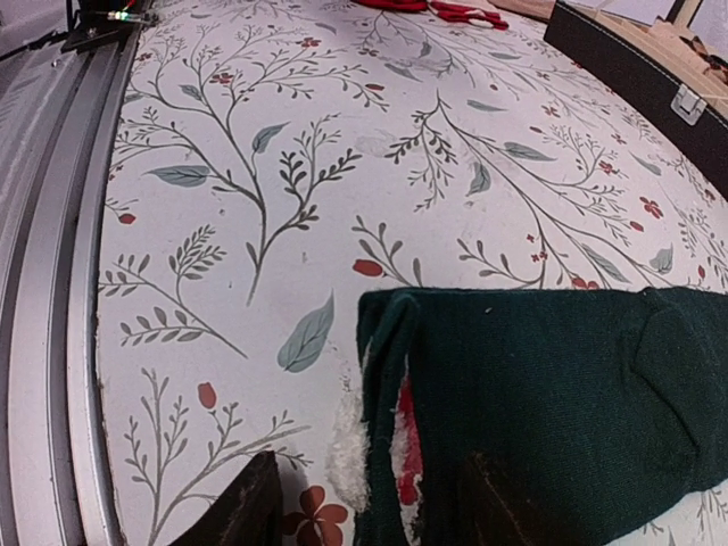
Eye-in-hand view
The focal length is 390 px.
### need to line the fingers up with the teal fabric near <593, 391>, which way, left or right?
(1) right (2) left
(1)

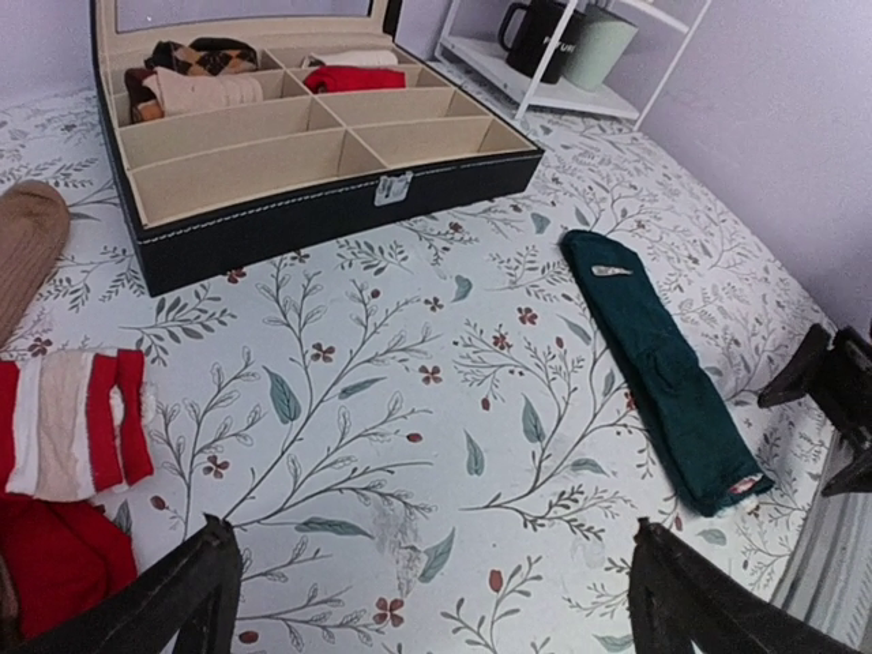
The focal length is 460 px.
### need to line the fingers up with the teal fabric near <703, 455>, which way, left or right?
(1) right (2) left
(1)

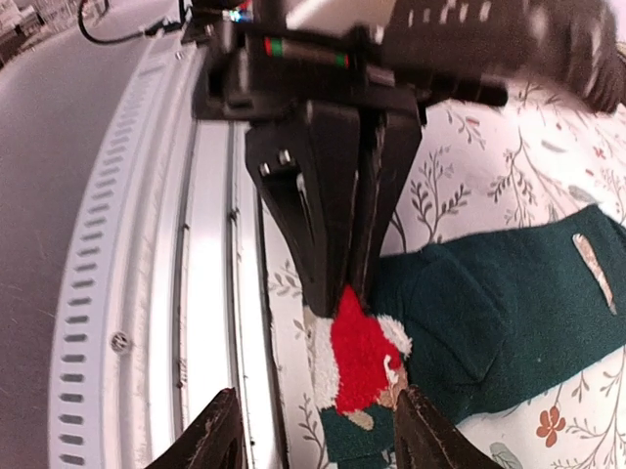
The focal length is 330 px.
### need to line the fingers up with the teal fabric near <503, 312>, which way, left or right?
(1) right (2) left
(1)

